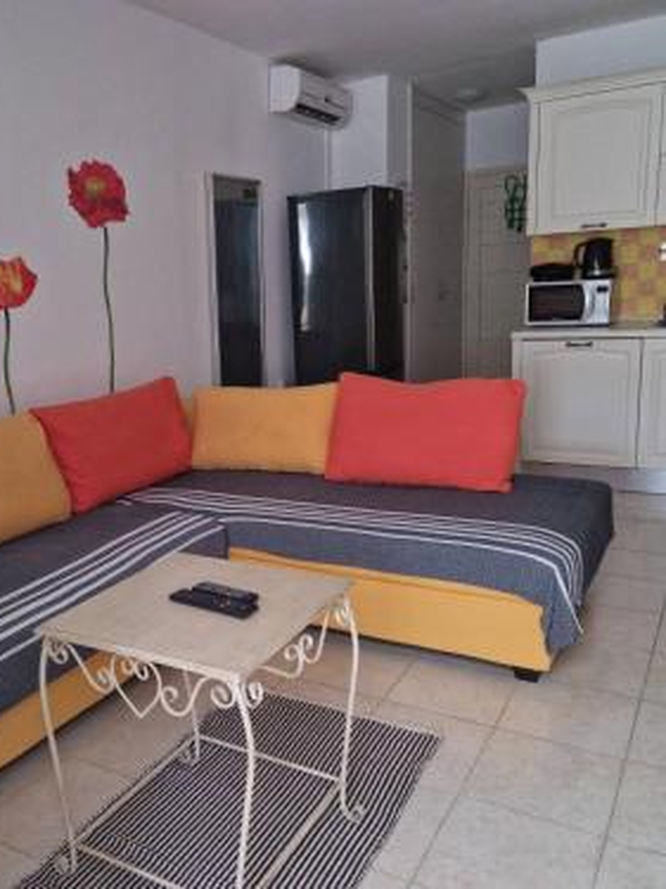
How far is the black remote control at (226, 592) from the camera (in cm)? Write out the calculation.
Edges: (195, 584), (258, 598)
Real span across the line of sight ~ 14.6 cm
Span in pixels = sqrt((258 - 195)**2 + (598 - 584)**2) = 65 px
Focal length ~ 770 px
Distance from the camera = focal length * real span / span in pixels = 770 * 14.6 / 65 = 173.0 cm
